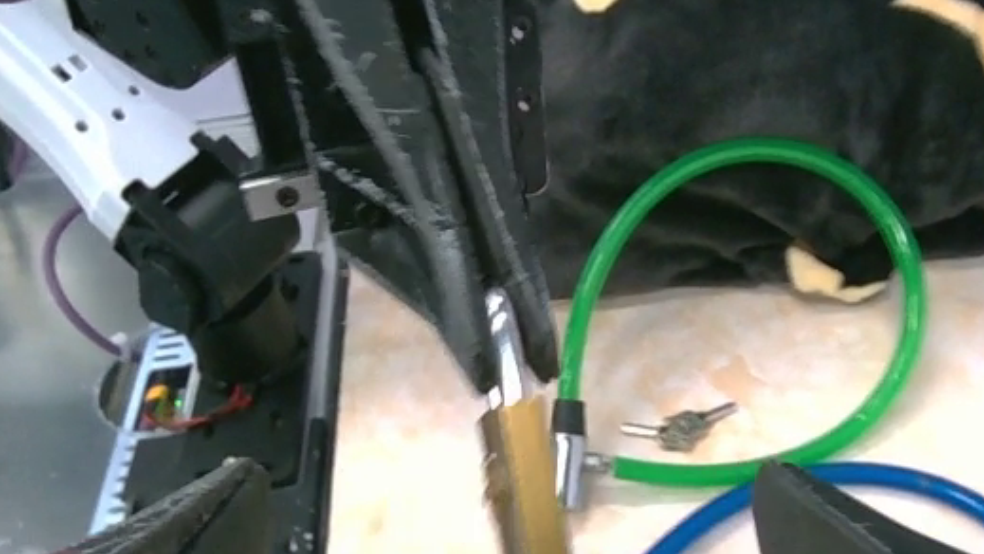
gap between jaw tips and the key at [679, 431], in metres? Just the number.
0.329

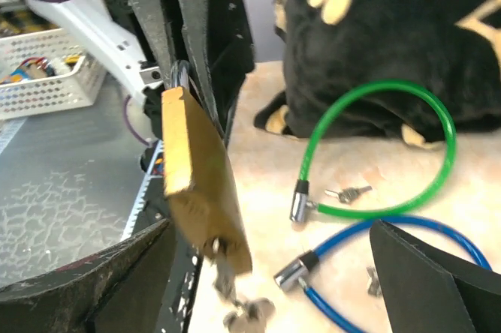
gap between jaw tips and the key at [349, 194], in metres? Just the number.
0.340

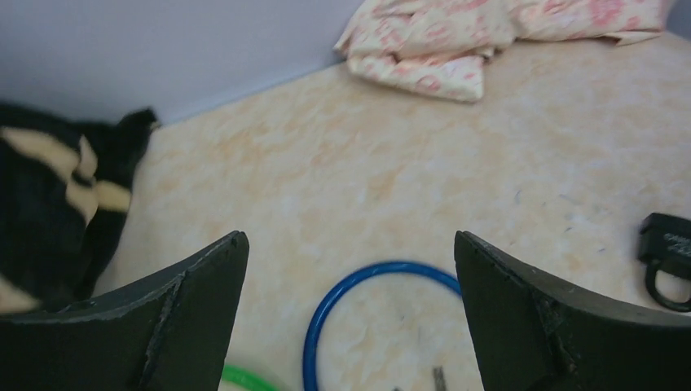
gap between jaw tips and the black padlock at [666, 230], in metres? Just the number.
0.341

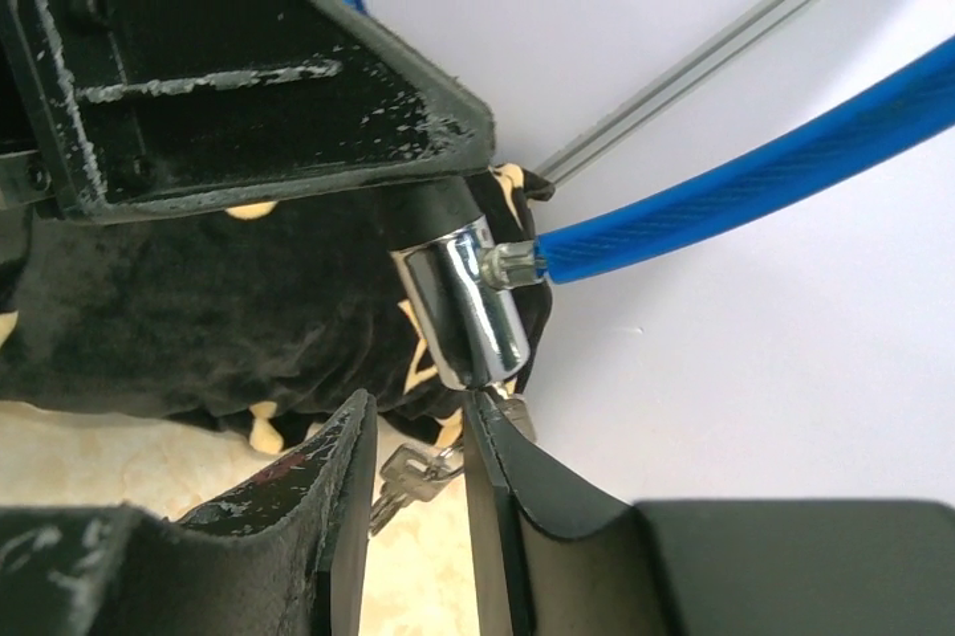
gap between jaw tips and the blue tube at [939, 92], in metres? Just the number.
0.122

